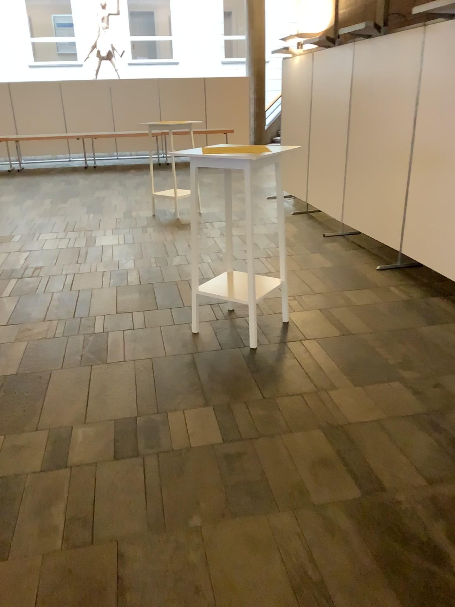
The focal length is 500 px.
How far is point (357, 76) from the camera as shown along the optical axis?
4.97 m

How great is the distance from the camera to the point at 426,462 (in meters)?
2.17

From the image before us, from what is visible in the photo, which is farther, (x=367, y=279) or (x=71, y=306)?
(x=367, y=279)

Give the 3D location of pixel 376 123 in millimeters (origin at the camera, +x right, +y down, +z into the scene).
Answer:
(1370, -1647, 4660)

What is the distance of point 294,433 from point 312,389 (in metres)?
0.41

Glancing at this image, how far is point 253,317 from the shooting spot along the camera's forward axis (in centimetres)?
313

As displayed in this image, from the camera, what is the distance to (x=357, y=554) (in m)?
1.74

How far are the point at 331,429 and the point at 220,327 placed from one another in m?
1.28

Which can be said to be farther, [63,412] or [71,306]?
[71,306]

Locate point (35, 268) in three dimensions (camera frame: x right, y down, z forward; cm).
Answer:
(-182, -32, 476)

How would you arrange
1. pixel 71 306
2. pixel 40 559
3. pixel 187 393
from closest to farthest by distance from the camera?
pixel 40 559 → pixel 187 393 → pixel 71 306

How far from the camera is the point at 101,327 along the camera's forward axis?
3535 mm

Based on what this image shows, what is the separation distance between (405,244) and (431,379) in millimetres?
1915

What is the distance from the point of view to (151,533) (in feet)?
6.05

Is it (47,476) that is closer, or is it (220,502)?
(220,502)

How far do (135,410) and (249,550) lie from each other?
1.04 m

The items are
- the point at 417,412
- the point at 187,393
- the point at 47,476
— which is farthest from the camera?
the point at 187,393

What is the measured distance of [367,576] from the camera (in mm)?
1664

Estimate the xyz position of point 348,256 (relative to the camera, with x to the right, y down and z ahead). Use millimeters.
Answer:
(1173, -446, 4934)

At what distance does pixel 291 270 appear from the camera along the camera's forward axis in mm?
4613

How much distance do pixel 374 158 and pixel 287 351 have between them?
99.7 inches

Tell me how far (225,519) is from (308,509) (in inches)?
12.6

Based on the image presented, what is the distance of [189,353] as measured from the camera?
3154mm
